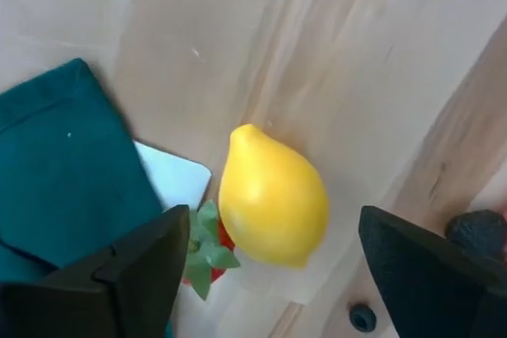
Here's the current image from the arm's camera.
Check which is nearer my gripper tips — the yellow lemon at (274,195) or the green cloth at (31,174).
the yellow lemon
